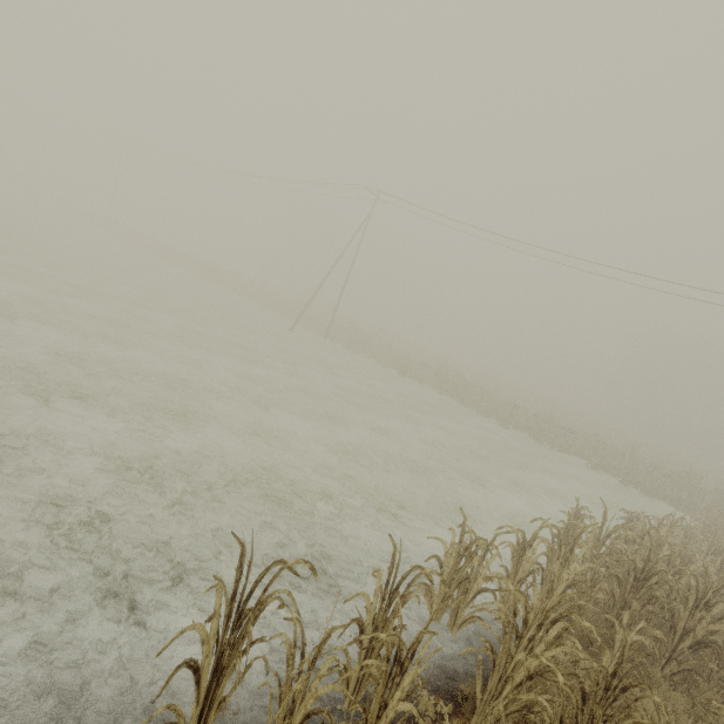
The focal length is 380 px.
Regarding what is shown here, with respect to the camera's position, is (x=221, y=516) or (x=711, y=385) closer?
(x=221, y=516)

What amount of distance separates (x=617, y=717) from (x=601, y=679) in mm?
285

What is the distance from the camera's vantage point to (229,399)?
458 inches

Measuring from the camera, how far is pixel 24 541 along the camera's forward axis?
177 inches

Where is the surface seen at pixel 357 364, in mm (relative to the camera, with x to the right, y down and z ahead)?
(-360, 191, 29206)

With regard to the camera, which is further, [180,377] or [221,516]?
[180,377]

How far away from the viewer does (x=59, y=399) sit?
7.81 m

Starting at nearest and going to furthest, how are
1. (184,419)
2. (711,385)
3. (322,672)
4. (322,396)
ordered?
(322,672) → (184,419) → (322,396) → (711,385)

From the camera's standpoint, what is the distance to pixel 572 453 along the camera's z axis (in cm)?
2376

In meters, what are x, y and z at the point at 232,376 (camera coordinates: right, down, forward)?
(-4.80, 0.53, 14.00)

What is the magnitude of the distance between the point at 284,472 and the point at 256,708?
17.1ft

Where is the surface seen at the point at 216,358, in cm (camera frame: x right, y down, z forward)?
(-590, -14, 1529)

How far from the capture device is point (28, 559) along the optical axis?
4.30 metres

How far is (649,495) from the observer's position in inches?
801

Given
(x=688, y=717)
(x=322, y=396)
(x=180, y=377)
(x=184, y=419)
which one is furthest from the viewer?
(x=322, y=396)

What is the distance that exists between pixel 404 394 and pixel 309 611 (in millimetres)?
20103

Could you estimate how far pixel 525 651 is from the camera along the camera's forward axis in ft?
12.4

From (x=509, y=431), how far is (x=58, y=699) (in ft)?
82.2

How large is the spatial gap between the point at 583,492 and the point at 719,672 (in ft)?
45.3

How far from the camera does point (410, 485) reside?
10.9 m

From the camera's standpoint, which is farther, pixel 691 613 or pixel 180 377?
pixel 180 377
